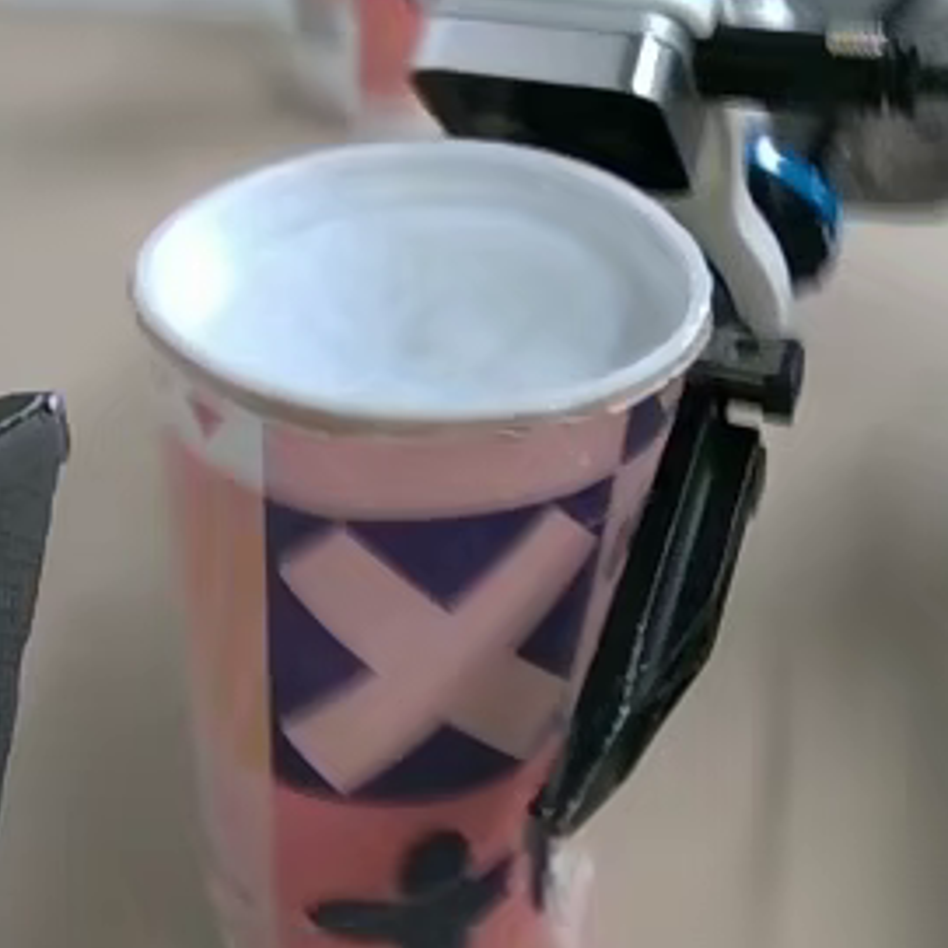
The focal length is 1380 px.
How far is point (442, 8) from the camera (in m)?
0.23
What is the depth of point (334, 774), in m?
0.17
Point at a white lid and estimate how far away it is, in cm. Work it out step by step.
Location: (393, 285)
Edges: (134, 283), (708, 283)
Apparent span = 708 - 134 = 574 px
True span ~ 6.8 cm
Depth = focal length * true span / apparent span = 1380 * 6.8 / 574 = 16.3 cm
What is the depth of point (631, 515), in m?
0.17
